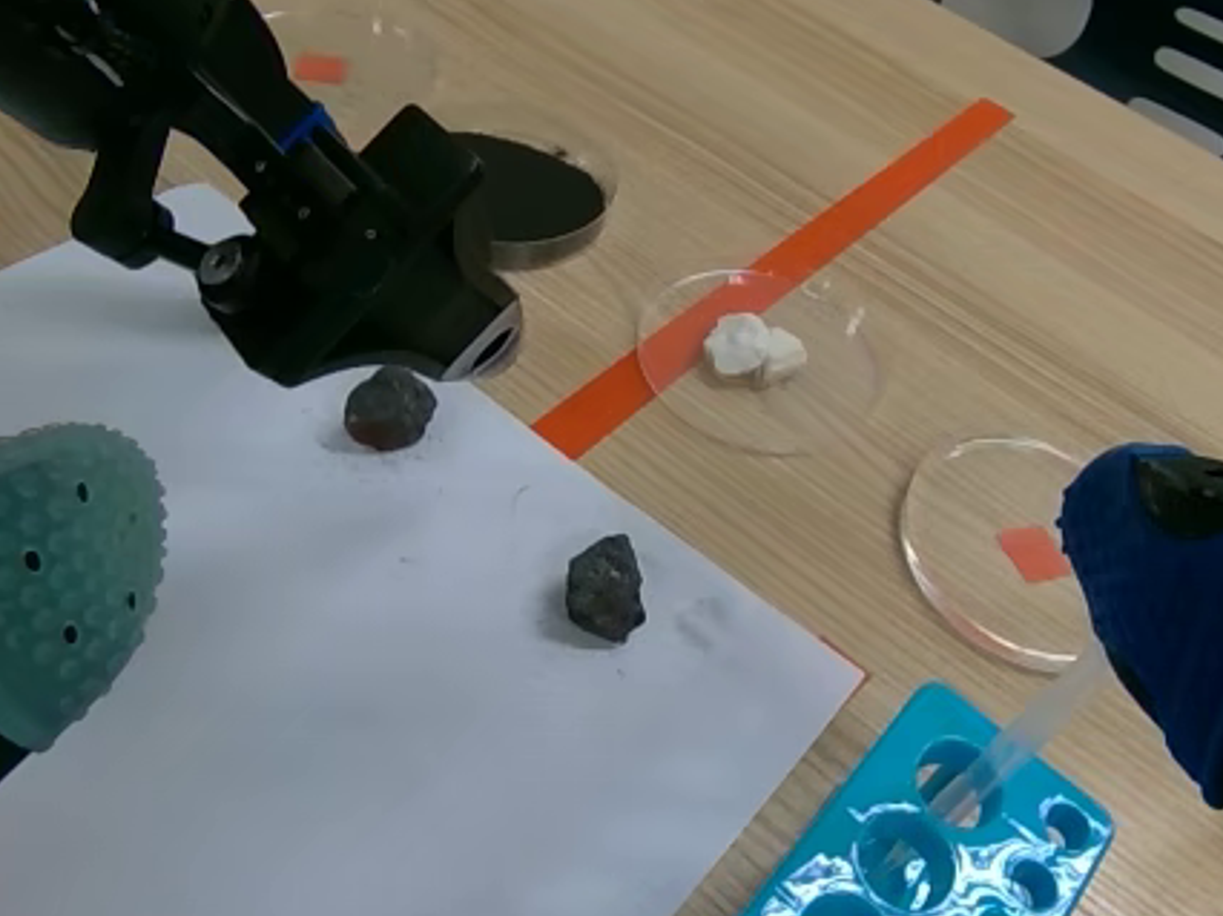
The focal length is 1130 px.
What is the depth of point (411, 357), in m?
0.262
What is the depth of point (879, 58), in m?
0.561
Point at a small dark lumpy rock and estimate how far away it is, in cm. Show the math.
Position in the image: (604, 604)
Edges: (605, 538), (605, 638)
Span in the image = 638 − 538 = 100 px
Physical span ≈ 2.8 cm
Distance = focal length × physical span / span in the image = 1130 × 2.8 / 100 = 31.6 cm
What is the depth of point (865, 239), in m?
0.466
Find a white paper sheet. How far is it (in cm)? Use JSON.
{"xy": [317, 891], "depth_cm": 26.5}
